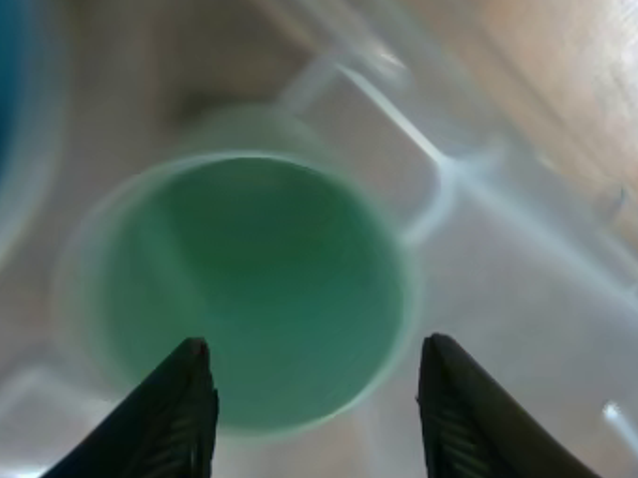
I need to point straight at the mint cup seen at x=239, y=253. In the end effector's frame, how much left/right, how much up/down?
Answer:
2.9 cm left / 5.6 cm down
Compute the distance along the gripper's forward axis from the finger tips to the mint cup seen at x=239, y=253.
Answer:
about 11.0 cm
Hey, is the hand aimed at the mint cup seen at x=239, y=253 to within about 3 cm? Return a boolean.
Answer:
false
